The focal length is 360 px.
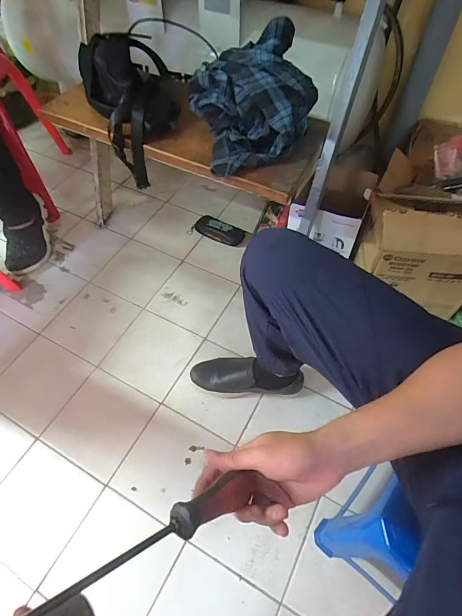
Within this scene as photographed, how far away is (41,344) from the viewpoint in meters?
0.923

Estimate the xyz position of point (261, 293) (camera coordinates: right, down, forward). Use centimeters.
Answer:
(4.0, -1.9, 47.3)

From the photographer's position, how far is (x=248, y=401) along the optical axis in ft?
2.766

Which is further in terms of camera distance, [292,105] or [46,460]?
[46,460]

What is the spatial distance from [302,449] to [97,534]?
57.4 centimetres

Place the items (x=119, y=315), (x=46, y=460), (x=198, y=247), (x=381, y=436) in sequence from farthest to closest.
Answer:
(x=198, y=247) → (x=119, y=315) → (x=46, y=460) → (x=381, y=436)

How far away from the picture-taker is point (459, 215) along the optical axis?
75.0 cm

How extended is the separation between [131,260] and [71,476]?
58.7 cm

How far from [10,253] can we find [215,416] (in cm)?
73.1

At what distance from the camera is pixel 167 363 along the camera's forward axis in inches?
35.88

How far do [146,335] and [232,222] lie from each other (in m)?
0.448

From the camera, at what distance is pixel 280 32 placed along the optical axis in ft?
2.096

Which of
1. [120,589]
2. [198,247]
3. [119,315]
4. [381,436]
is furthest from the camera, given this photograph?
[198,247]

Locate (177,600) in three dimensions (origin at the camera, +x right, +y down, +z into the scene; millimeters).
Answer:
(-96, 519, 641)

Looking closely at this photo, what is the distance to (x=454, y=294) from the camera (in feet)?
2.768

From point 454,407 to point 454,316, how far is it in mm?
627

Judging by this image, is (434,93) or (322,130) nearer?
(322,130)

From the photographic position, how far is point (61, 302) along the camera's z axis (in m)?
1.003

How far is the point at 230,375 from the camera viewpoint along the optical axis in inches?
32.45

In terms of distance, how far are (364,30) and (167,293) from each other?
706 millimetres

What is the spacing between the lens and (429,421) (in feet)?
1.236

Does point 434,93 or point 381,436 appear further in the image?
point 434,93

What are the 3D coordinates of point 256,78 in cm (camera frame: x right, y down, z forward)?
(4.5, -40.6, 64.1)
